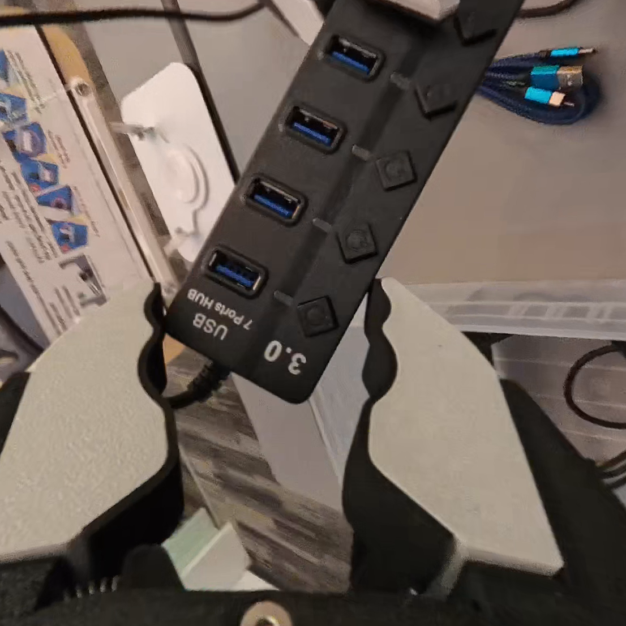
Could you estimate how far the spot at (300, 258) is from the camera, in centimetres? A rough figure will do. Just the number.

12

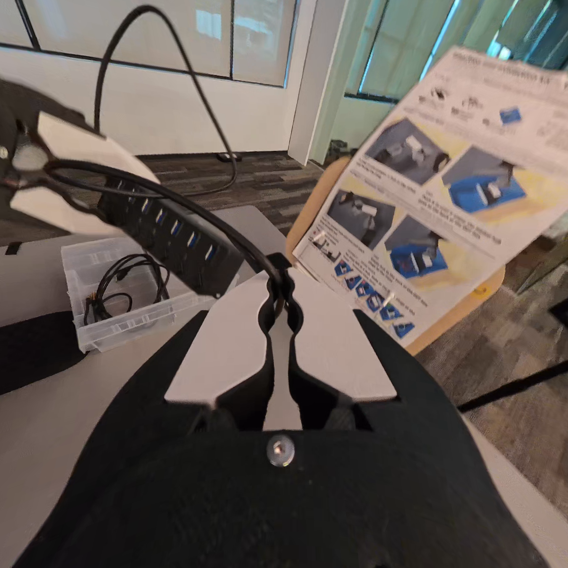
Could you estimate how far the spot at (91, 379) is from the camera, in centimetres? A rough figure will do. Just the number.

41

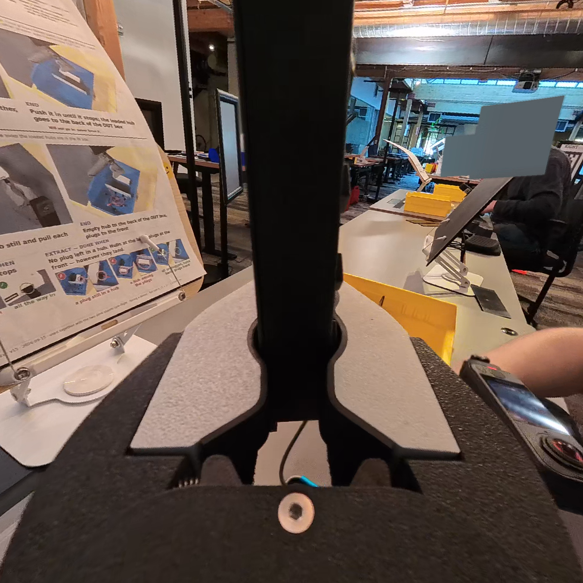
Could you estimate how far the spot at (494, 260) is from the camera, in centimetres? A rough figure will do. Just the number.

130

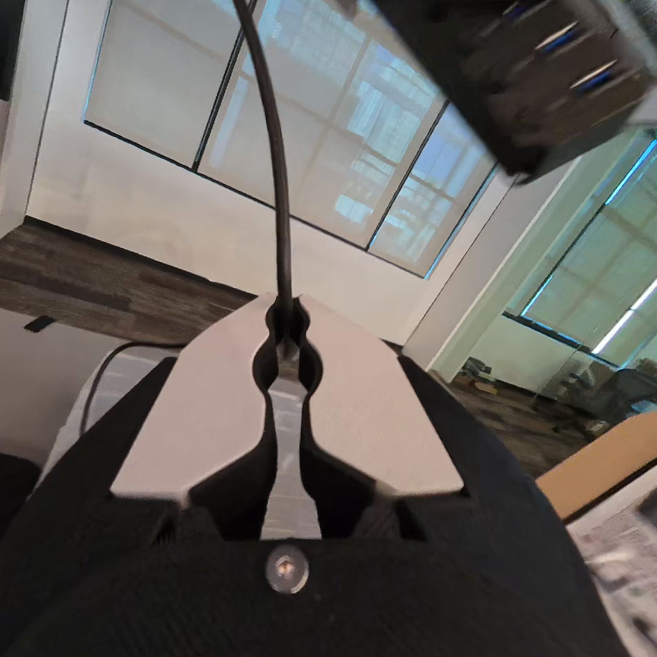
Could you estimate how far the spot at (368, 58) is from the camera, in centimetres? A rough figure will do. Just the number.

250

